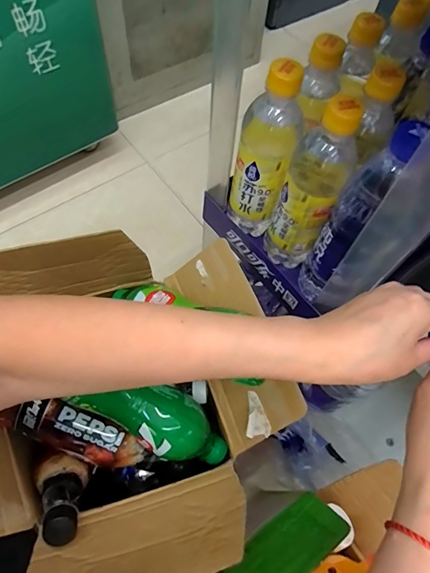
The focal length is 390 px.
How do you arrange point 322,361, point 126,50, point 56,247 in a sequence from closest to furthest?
point 322,361
point 56,247
point 126,50

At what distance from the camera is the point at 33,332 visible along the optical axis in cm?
21.7

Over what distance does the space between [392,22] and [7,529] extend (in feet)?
2.076

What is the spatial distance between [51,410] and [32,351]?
206mm

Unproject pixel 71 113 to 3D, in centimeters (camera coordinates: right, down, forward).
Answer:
(-32.3, -38.9, 88.0)

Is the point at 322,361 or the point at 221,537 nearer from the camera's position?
the point at 322,361

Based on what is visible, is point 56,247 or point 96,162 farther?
point 96,162

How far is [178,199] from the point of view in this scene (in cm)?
104.0

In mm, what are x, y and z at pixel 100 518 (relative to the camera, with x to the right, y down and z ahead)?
(-112, 227, 382)

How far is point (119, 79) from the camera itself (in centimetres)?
103.7

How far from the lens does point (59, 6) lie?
0.709 metres

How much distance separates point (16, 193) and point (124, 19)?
0.506 metres

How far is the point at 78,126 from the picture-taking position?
0.911 metres

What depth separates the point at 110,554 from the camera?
0.341 metres

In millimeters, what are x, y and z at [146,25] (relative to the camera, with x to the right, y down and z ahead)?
(-176, -676, 1010)

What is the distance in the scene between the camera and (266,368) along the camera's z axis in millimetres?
250

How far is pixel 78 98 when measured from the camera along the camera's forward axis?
865 millimetres

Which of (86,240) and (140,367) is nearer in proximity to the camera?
(140,367)

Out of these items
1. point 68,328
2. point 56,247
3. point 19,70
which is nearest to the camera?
point 68,328

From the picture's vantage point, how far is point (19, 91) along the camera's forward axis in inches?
30.14

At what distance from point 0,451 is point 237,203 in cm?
36.6

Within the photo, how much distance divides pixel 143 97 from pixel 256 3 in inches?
16.79

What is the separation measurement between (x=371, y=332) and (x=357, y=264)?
5.07 inches
